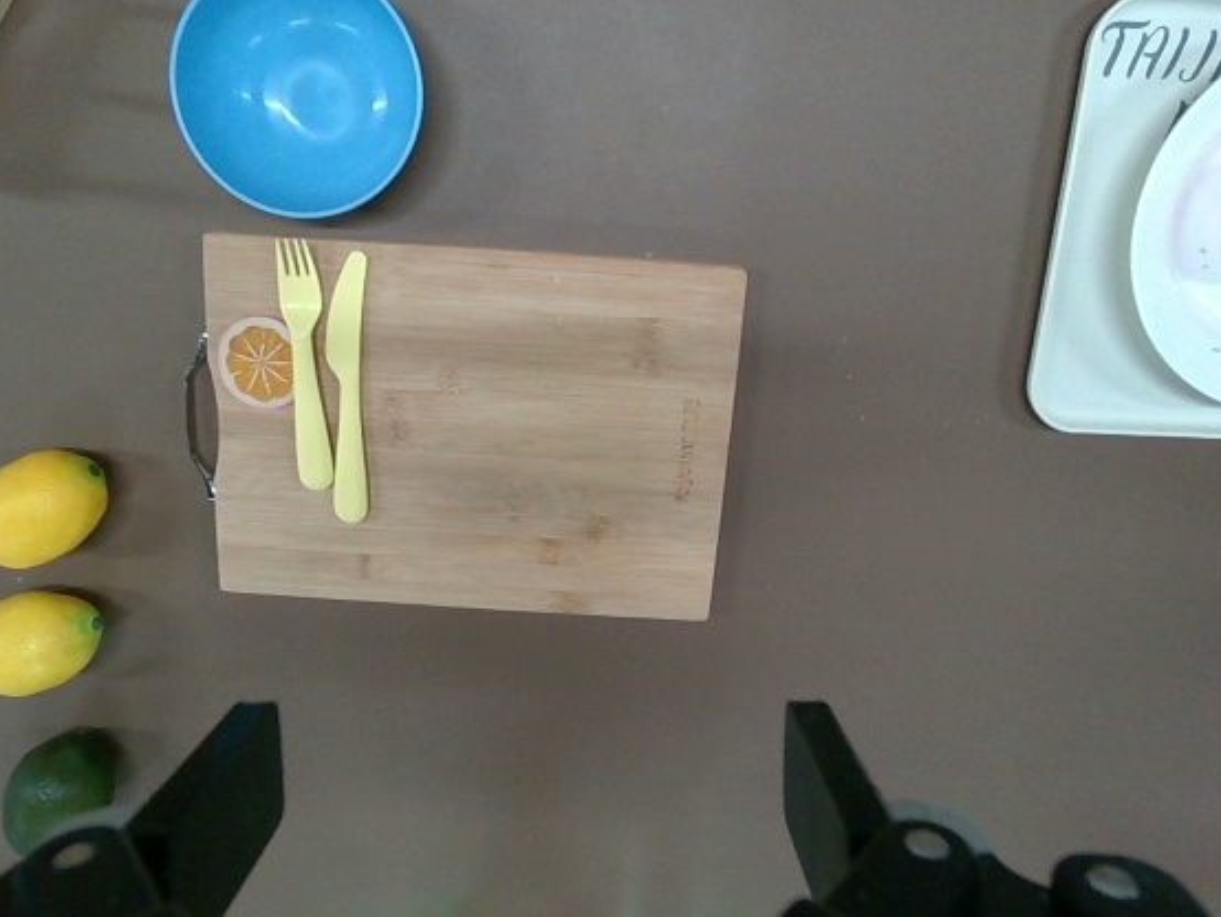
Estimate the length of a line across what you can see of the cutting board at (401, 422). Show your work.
Actual size ≈ 32.0 cm
Opposite edges: (220, 410), (728, 446)
Apparent size = √((728 − 220)² + (446 − 410)²) = 509 px
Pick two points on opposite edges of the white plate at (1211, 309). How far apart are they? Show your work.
Actual size ≈ 18.9 cm
Opposite edges: (1208, 89), (1208, 395)
Apparent size = 395 − 89 = 306 px
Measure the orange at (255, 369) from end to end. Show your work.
Actual size ≈ 5.7 cm
Opposite edges: (255, 316), (255, 406)
Apparent size = 406 − 316 = 90 px
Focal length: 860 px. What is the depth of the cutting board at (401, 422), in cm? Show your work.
Distance = focal length × actual size / apparent size = 860 × 32.0 / 509 = 54.1 cm
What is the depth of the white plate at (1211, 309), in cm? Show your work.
Distance = focal length × actual size / apparent size = 860 × 18.9 / 306 = 53.1 cm
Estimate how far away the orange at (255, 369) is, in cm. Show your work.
Distance = focal length × actual size / apparent size = 860 × 5.7 / 90 = 54.5 cm
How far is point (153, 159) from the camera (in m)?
0.506
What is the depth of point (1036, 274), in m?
0.531
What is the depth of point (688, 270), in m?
0.515
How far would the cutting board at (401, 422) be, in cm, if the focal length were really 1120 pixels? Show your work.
Distance = focal length × actual size / apparent size = 1120 × 32.0 / 509 = 70.4 cm
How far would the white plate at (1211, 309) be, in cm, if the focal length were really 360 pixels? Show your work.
Distance = focal length × actual size / apparent size = 360 × 18.9 / 306 = 22.2 cm
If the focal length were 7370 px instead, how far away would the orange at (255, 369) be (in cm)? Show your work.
Distance = focal length × actual size / apparent size = 7370 × 5.7 / 90 = 466.8 cm
